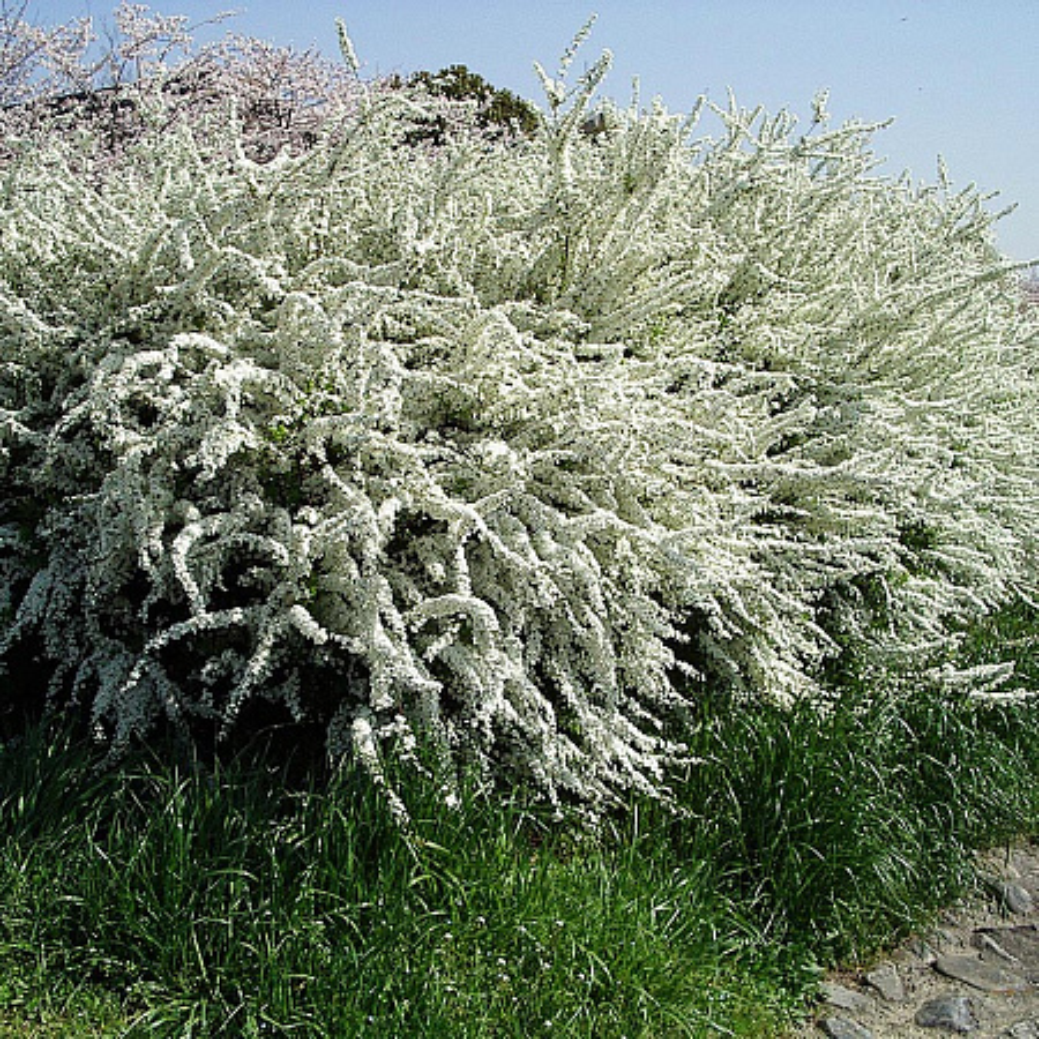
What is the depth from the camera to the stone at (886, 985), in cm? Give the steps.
Opposite edges: (864, 983), (903, 983)
Physical size across the line of sight ≈ 10.5 cm
Size in pixels = 903 − 864 = 39 px
Focal length ≈ 1250 px
Depth = focal length × physical size ÷ size in pixels = 1250 × 10.5 ÷ 39 = 336.5 cm
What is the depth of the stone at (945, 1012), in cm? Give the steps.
Opposite edges: (917, 1011), (976, 1023)
Physical size across the line of sight ≈ 15.9 cm
Size in pixels = √((976 − 917)² + (1023 − 1011)²) = 60 px
Depth = focal length × physical size ÷ size in pixels = 1250 × 15.9 ÷ 60 = 331.2 cm
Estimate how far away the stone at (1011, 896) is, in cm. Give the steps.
Opposite edges: (987, 876), (1024, 917)
Physical size across the line of sight ≈ 17.2 cm
Size in pixels = √((1024 − 987)² + (917 − 876)²) = 55 px
Depth = focal length × physical size ÷ size in pixels = 1250 × 17.2 ÷ 55 = 390.9 cm
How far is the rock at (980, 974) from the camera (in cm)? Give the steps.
Opposite edges: (938, 957), (1024, 990)
Physical size across the line of sight ≈ 25.9 cm
Size in pixels = √((1024 − 938)² + (990 − 957)²) = 92 px
Depth = focal length × physical size ÷ size in pixels = 1250 × 25.9 ÷ 92 = 351.9 cm
